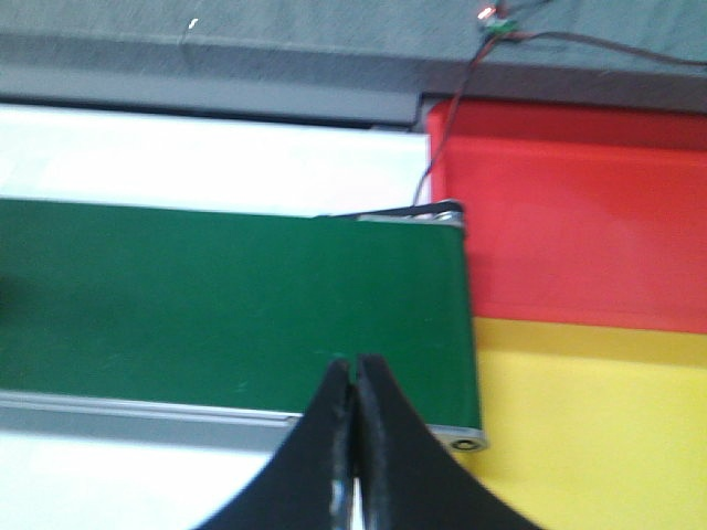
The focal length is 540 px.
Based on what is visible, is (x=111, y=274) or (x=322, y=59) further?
(x=322, y=59)

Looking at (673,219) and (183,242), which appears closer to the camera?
(183,242)

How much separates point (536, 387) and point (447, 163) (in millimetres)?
230

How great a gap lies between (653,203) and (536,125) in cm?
12.8

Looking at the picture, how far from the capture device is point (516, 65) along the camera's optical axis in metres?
0.471

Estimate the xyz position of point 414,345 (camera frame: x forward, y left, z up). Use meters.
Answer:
(0.331, -0.035, -0.056)

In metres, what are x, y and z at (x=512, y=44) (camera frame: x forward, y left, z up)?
(0.485, -0.138, 0.186)

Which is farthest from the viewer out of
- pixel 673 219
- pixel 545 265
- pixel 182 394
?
pixel 673 219

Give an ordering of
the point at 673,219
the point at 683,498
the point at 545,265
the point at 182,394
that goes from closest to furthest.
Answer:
the point at 182,394 → the point at 683,498 → the point at 545,265 → the point at 673,219

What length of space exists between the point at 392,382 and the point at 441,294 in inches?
10.14

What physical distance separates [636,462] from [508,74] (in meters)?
0.322

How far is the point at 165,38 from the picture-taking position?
0.486 metres

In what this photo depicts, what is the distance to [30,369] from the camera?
318 millimetres

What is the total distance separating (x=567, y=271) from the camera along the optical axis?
0.447 metres

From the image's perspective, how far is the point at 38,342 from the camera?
1.078 feet

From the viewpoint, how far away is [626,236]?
471 mm

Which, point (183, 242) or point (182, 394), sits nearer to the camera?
point (182, 394)

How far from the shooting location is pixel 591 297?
0.431 metres

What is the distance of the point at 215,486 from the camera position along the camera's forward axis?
34.7cm

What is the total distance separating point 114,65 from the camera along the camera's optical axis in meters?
0.512

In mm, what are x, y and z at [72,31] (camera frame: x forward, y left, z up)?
(490, 255, 199)

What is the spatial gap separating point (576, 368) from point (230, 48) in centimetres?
39.0

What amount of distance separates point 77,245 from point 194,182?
149mm
